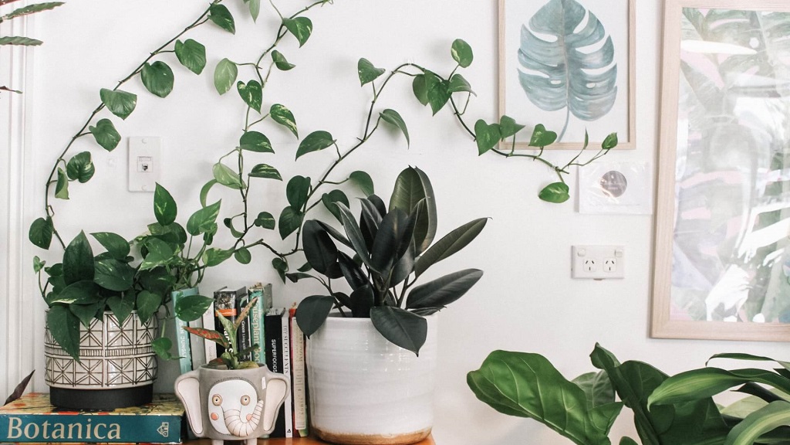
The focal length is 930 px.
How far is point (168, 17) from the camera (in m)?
1.885
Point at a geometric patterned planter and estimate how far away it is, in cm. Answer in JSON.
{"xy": [103, 365], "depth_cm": 167.2}
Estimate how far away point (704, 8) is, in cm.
190.9
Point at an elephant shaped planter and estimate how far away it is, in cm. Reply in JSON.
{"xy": [231, 402], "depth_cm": 155.9}
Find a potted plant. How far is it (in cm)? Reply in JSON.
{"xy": [121, 307], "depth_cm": 165.8}
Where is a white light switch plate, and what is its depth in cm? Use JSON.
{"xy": [144, 163], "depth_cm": 187.3}
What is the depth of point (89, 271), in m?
1.703
